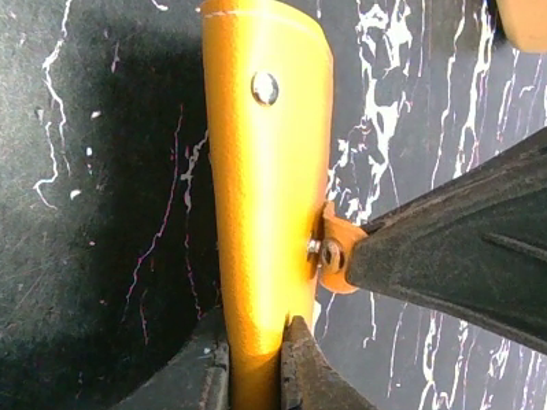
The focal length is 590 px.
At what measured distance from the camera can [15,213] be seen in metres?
0.110

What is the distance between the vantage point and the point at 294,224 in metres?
0.122

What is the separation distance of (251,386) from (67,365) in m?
0.041

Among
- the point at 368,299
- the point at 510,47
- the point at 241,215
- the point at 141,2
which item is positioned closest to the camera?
the point at 241,215

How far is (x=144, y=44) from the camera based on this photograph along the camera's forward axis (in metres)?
0.132

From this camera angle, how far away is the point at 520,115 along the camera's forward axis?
38.5cm

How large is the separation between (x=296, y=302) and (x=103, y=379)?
0.155 ft

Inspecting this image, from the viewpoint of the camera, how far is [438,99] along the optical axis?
270mm

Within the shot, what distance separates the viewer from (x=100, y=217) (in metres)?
0.126

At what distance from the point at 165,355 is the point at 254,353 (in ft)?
0.143

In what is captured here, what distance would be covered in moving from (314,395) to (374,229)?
0.248 ft

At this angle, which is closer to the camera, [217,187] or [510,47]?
[217,187]

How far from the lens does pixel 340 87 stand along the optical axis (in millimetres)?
202

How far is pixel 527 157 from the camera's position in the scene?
14.9 cm

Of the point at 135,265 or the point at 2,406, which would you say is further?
the point at 135,265

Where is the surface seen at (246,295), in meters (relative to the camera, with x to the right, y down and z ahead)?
(-0.005, 0.017, 0.110)

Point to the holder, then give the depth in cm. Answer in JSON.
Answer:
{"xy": [268, 155], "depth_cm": 11.1}

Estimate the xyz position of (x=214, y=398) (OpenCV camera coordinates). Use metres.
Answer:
(-0.009, 0.031, 0.093)
